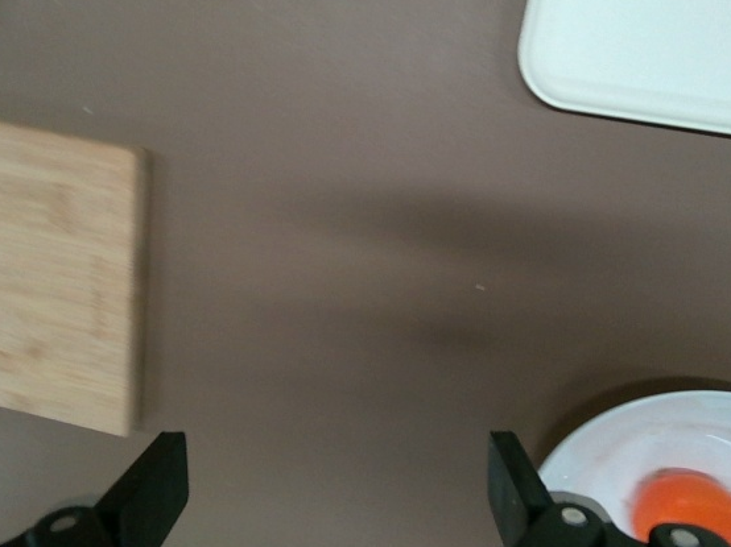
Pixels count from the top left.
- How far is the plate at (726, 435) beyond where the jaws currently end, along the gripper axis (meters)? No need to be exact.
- 0.18 meters
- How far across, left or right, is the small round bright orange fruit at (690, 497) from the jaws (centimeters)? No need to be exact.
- Right by 24 centimeters
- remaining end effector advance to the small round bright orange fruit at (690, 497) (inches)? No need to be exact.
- 7 inches
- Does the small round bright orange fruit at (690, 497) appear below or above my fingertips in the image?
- Below
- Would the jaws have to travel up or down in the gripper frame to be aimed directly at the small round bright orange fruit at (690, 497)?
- Down
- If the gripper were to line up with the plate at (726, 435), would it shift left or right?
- Right
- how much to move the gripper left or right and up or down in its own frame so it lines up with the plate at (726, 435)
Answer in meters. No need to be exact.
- Right by 0.26 meters; down by 0.08 meters
